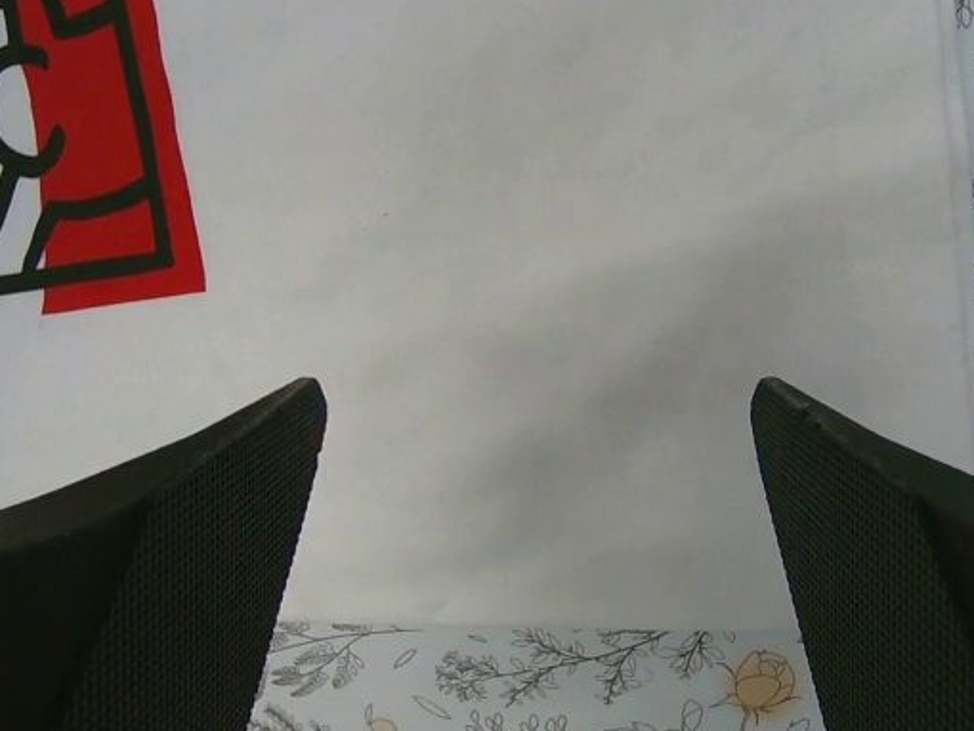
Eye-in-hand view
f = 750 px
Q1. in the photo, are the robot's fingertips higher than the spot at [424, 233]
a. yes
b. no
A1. b

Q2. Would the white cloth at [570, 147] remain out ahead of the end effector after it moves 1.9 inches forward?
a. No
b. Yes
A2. b

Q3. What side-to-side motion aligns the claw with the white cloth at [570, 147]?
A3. Right: 0.3 inches

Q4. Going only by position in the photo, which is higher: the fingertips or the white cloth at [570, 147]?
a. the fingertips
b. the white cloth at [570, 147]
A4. b

